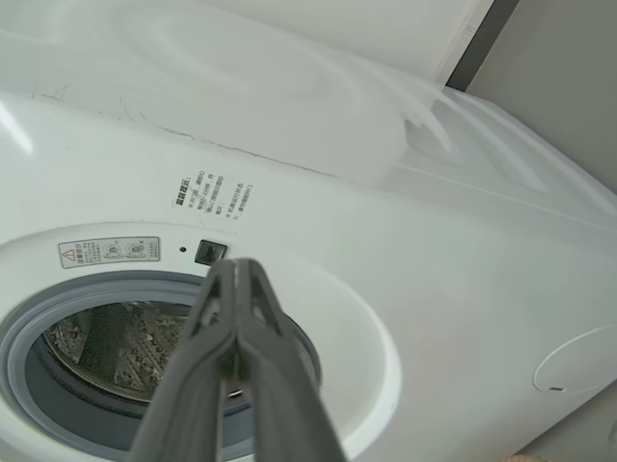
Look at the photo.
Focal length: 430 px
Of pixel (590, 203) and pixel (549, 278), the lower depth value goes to pixel (549, 278).
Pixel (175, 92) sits 310 mm from the camera.
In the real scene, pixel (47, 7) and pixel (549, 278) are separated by 495 mm, point to point.
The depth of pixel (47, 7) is 364 mm.
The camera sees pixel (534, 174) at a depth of 521 mm.
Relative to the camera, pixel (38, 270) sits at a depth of 319 mm.
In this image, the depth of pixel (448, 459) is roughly 563 mm.
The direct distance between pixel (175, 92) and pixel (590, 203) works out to 446 mm.
